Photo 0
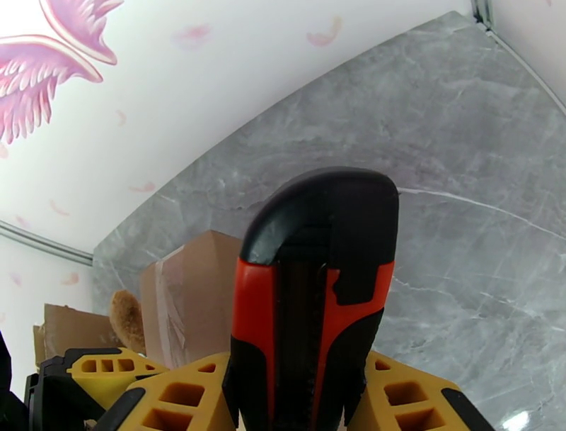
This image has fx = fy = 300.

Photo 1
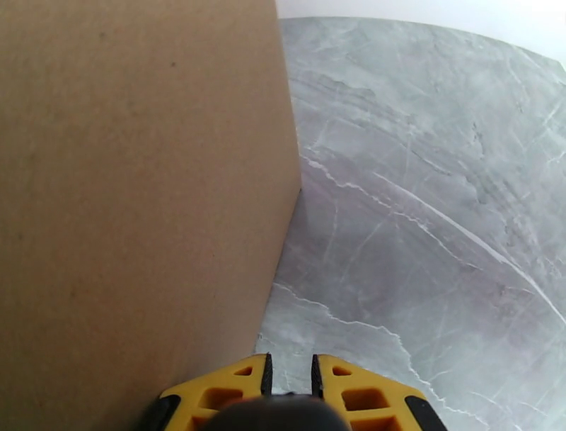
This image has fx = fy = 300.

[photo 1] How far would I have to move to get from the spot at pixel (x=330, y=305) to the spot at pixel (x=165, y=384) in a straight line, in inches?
5.1 in.
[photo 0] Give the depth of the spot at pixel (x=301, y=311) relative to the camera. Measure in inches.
2.7 in.
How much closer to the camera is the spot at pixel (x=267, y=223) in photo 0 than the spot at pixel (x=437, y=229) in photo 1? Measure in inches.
5.1 in.
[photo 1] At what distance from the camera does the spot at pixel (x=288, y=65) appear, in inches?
9.9 in.
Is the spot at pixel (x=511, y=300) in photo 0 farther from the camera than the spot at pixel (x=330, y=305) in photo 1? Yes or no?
Yes.
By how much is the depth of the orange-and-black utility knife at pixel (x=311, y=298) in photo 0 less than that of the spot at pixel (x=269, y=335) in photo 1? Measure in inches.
4.3 in.
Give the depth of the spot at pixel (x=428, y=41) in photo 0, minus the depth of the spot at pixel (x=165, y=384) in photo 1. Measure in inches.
12.5 in.
